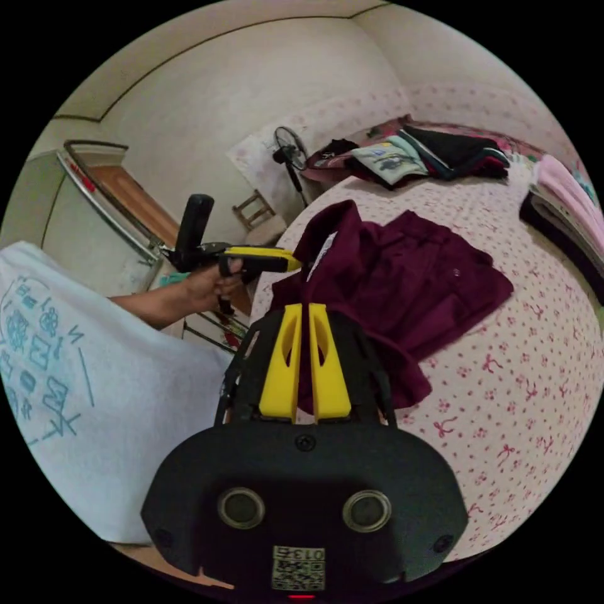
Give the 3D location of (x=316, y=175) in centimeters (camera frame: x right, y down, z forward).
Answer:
(13.4, -128.0, 143.9)

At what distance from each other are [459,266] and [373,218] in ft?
0.95

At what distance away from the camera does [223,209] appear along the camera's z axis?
5.116ft

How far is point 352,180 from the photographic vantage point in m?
0.67

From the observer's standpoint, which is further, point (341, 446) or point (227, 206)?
point (227, 206)

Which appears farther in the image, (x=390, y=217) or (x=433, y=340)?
(x=390, y=217)

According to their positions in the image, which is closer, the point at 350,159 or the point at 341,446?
the point at 341,446

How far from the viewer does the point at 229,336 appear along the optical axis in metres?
0.86

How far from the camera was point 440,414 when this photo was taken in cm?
16.2

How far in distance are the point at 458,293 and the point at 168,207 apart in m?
2.17

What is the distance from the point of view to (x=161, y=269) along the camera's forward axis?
735 millimetres

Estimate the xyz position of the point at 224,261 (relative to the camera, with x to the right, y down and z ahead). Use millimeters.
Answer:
(-108, -63, 226)

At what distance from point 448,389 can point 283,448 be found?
0.818ft

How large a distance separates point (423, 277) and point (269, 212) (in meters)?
1.80

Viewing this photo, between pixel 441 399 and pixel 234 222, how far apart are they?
2.04 metres

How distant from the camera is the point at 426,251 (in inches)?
11.09

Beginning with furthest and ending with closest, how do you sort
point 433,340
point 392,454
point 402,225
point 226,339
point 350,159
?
point 226,339, point 350,159, point 402,225, point 433,340, point 392,454

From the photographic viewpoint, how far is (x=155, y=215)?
1.08 meters

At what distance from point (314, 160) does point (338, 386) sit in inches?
78.93

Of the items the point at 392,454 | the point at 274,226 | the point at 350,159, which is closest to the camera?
the point at 392,454

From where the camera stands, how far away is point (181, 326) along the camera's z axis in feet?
1.93

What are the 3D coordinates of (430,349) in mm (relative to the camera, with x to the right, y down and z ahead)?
(183, 61, 210)

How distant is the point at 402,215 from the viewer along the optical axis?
36.6 cm
